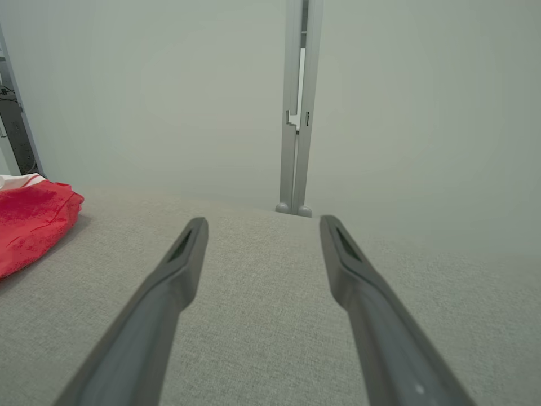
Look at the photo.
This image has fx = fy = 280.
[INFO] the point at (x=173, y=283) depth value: 7.9 centimetres
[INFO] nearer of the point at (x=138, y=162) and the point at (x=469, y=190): the point at (x=469, y=190)
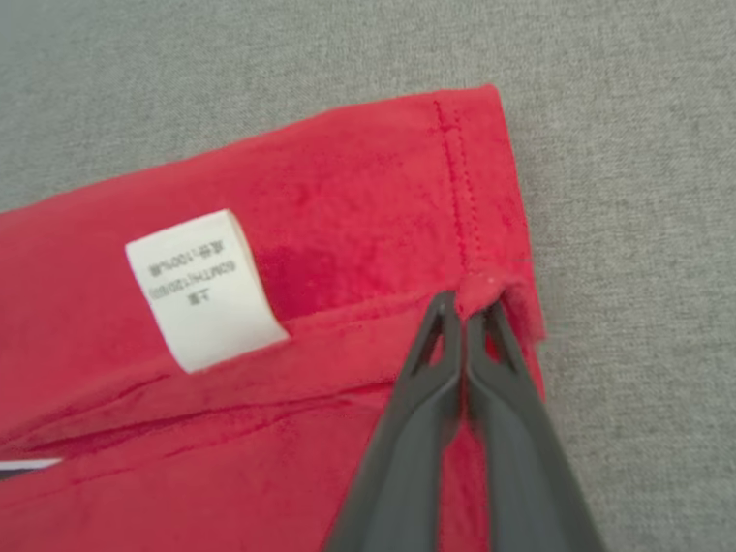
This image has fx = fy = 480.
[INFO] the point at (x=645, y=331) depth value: 11.1 centimetres
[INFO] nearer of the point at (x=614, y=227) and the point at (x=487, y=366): the point at (x=487, y=366)
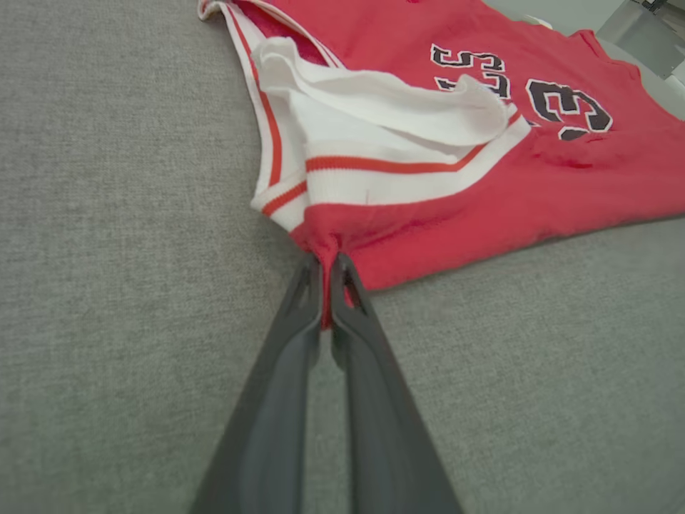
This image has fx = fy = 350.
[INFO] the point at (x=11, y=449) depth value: 8.3 centimetres
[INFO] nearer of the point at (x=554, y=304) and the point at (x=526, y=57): the point at (x=554, y=304)
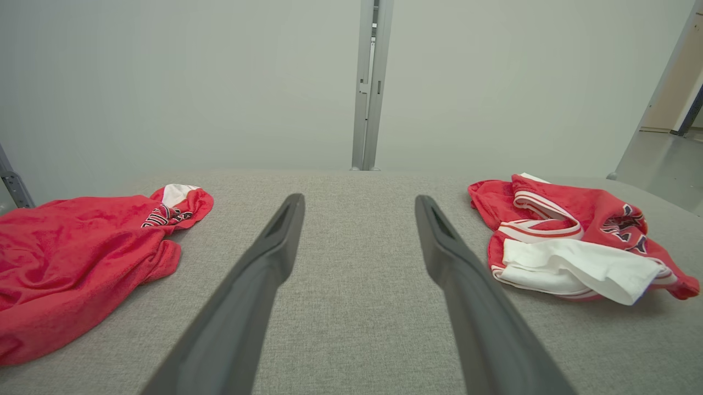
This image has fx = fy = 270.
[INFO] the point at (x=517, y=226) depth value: 31.4 centimetres
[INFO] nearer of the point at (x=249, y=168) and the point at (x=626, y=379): the point at (x=626, y=379)
